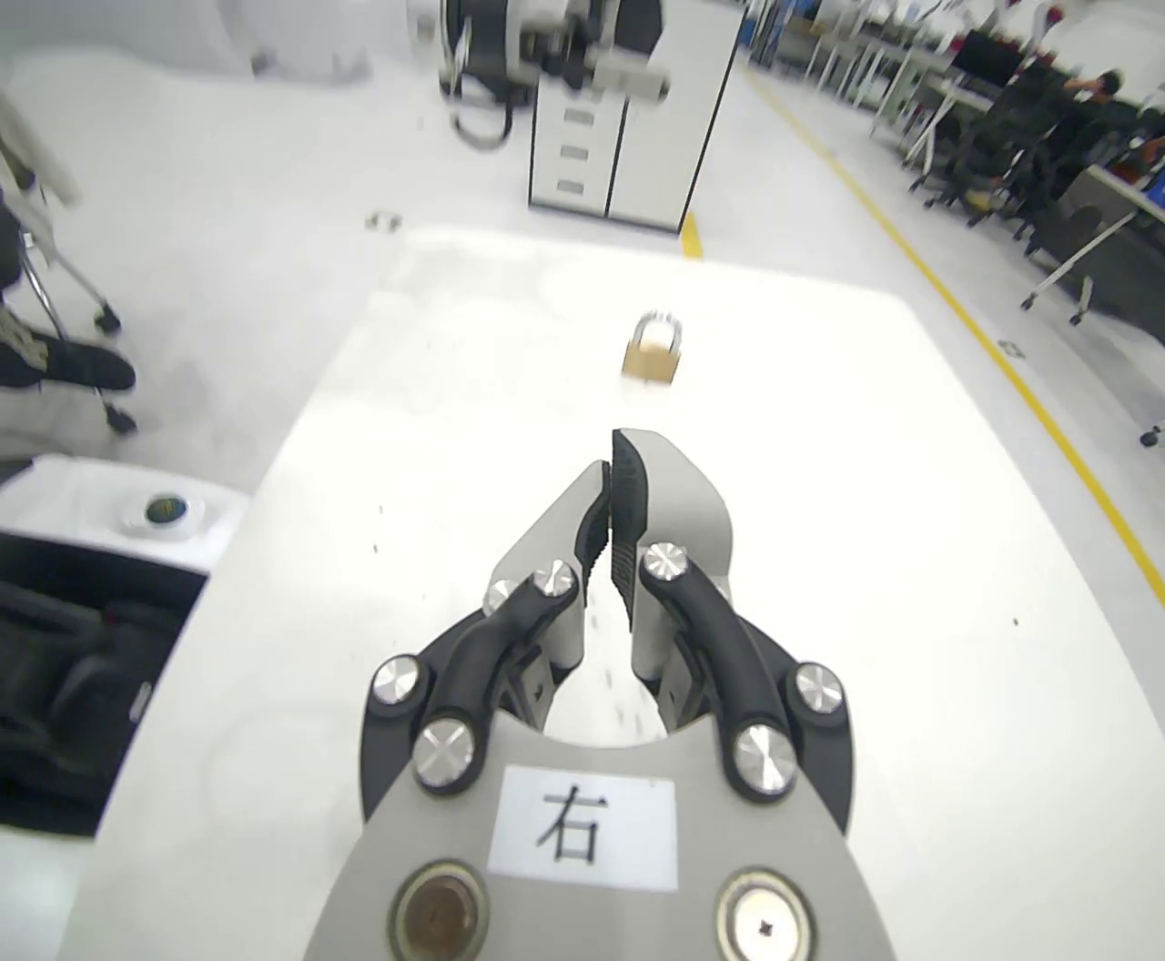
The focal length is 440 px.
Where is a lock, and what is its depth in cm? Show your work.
Pixel: (649, 361)
Endpoints: (630, 340), (679, 352)
Apparent size = √((679 - 630)² + (352 - 340)²) = 50 px
Physical size ≈ 4.1 cm
Depth = focal length · physical size / apparent size = 440 · 4.1 / 50 = 36.1 cm
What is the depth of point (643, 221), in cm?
193.4
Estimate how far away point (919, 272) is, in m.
2.375
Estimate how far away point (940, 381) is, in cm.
41.3
